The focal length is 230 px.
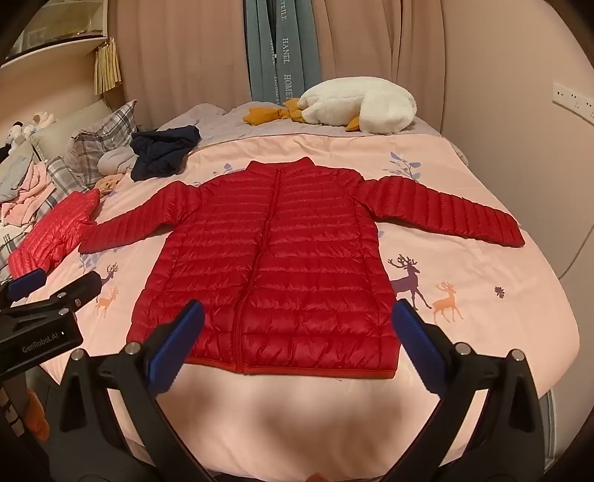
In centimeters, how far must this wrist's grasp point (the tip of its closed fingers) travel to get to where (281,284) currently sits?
18.6

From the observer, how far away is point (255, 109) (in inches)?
39.79

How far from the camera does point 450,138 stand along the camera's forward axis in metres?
1.199

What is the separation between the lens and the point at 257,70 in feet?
3.787

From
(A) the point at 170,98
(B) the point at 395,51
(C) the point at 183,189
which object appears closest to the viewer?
(C) the point at 183,189

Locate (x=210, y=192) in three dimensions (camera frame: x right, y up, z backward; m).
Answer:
(-0.228, 0.114, -0.562)

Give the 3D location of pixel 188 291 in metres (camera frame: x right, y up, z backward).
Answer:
(-0.170, -0.087, -0.321)

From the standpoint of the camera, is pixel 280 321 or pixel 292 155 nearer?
pixel 280 321

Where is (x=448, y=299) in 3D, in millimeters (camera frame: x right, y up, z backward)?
(238, -101, -293)

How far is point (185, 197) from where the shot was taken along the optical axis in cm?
52.5

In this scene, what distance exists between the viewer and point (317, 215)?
44.6 cm

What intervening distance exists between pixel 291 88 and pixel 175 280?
1.396 m

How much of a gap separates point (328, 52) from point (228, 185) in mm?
1164

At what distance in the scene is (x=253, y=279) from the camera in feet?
1.065

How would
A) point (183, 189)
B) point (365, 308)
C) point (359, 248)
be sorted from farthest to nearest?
point (183, 189) → point (359, 248) → point (365, 308)

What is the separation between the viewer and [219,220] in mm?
462

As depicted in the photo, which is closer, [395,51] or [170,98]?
[395,51]

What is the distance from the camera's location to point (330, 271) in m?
0.337

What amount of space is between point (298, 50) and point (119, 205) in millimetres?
1288

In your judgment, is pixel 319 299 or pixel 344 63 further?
pixel 344 63

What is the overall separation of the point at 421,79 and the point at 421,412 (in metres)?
1.668

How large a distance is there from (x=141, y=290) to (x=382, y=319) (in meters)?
0.418

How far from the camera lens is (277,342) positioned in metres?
0.244

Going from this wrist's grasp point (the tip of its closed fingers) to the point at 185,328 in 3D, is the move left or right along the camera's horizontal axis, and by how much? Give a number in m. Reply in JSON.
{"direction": "left", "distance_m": 0.050}

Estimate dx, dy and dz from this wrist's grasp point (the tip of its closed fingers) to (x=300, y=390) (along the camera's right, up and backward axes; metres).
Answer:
(0.002, -0.147, -0.096)

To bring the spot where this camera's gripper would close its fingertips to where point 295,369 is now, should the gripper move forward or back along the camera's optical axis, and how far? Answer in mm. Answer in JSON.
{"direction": "forward", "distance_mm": 103}

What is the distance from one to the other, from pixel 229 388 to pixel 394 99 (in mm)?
985
